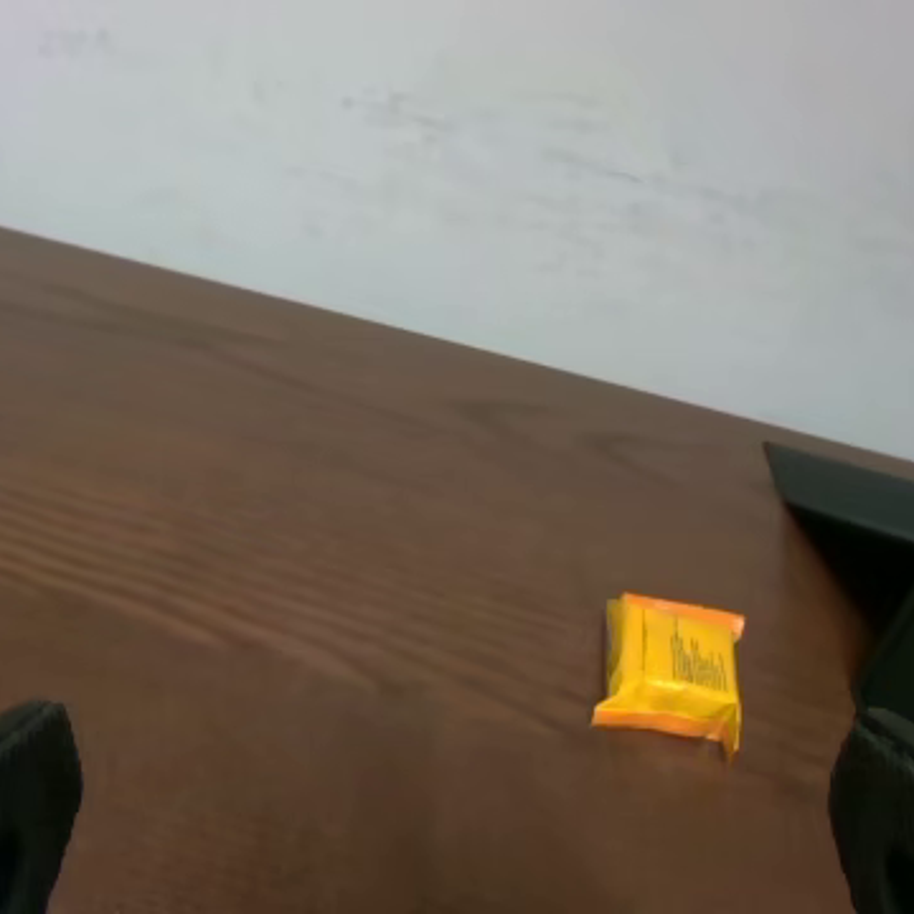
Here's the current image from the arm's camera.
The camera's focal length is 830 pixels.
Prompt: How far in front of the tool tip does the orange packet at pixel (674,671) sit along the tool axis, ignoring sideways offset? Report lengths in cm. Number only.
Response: 19

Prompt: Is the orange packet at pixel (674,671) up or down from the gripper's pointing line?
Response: down

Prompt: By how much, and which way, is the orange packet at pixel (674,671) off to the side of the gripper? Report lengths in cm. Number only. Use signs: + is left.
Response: -9

